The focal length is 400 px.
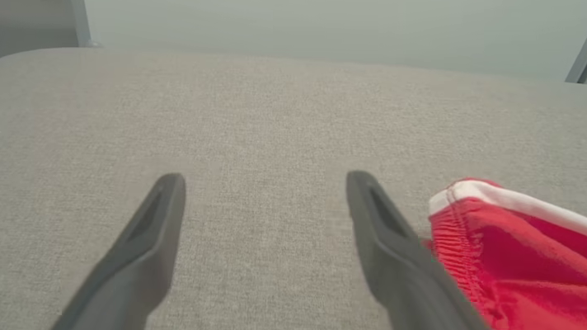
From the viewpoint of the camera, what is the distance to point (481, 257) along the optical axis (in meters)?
0.21

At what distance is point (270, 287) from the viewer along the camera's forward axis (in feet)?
0.73

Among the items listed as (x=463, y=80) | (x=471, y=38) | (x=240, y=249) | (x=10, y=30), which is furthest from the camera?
(x=10, y=30)

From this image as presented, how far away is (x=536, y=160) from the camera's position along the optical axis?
0.33 metres

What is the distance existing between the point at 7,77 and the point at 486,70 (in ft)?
2.62

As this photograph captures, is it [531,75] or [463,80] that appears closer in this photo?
[463,80]

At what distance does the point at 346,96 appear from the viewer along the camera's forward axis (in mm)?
404

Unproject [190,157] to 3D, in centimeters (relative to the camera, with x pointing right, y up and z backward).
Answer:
(-7.7, 0.6, -29.8)

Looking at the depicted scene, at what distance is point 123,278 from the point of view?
7.2 centimetres

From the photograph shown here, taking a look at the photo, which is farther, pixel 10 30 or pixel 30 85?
pixel 10 30

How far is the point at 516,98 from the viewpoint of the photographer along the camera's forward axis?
0.43m

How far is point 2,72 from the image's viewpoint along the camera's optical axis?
1.298ft

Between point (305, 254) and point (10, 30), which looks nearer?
point (305, 254)

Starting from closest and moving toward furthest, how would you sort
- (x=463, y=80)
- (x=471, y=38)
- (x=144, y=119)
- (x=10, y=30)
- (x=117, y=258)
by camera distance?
(x=117, y=258) → (x=144, y=119) → (x=463, y=80) → (x=471, y=38) → (x=10, y=30)

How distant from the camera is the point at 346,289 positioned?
0.23 meters

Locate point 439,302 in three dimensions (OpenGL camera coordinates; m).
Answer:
(0.024, -0.023, -0.069)

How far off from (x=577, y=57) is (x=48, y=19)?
186.3 cm

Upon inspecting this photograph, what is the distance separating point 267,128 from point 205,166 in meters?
0.07

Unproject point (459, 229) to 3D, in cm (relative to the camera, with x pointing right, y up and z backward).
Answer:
(8.4, -3.3, -21.0)

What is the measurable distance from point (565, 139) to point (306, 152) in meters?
0.24

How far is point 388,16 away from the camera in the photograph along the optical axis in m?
0.75

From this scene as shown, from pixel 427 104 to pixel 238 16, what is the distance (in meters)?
0.47

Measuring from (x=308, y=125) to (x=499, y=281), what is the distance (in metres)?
0.19
